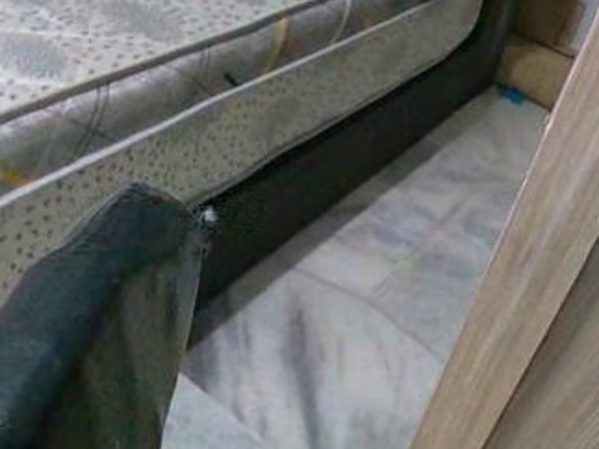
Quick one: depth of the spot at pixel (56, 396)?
around 6.3 cm
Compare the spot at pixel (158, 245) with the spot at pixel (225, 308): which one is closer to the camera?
the spot at pixel (158, 245)
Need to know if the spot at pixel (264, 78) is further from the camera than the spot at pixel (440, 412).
yes
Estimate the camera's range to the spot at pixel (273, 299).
around 113.4 cm
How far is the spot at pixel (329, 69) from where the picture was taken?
around 105.5 cm
